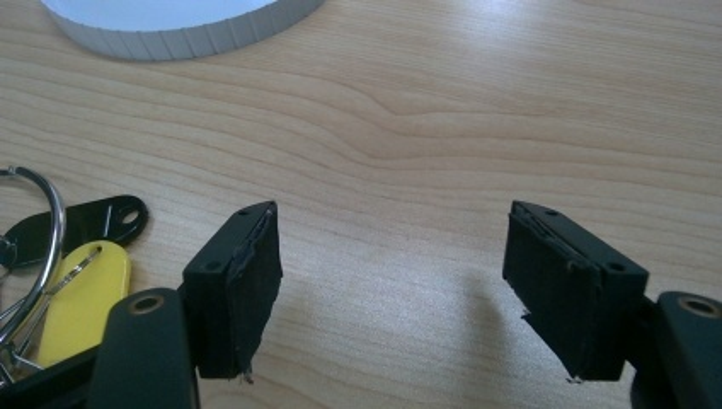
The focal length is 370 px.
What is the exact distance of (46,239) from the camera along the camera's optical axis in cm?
12.5

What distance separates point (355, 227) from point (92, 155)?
0.112 metres

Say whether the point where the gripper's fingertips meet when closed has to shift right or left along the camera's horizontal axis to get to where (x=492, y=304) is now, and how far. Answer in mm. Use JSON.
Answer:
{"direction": "right", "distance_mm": 32}

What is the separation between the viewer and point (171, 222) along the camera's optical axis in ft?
0.433

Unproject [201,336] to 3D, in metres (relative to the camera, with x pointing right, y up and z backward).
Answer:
(-0.028, -0.024, -0.065)

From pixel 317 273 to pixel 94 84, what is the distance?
14.4 centimetres

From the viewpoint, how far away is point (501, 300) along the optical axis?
115 millimetres

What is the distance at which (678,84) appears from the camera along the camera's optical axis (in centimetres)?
16.1

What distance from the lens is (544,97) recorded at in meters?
0.159

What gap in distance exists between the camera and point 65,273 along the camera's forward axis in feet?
0.375

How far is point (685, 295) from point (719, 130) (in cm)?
13.1

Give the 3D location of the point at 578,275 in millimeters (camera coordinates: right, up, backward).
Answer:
(40, -13, -67)

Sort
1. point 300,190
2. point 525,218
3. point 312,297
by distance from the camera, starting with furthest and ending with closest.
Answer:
point 300,190 → point 312,297 → point 525,218

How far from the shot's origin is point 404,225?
0.425ft

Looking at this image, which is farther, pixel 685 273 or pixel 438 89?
pixel 438 89

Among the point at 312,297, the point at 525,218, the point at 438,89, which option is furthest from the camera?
the point at 438,89

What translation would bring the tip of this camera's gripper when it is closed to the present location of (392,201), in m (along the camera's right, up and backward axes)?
(0.003, 0.007, -0.022)

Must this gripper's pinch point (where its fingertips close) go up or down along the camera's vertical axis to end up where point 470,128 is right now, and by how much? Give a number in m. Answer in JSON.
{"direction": "up", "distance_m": 0.037}

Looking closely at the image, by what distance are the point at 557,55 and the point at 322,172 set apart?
0.411 feet

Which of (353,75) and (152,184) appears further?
(353,75)

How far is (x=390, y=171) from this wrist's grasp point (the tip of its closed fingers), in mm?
35

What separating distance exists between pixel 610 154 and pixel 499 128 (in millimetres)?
43

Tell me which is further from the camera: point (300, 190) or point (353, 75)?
point (353, 75)

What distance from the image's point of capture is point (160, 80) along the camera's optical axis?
0.171 metres

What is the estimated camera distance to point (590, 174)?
138mm

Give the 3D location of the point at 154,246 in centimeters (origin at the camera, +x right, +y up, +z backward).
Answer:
(-7.1, -1.5, -12.7)

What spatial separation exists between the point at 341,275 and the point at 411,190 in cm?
4.1
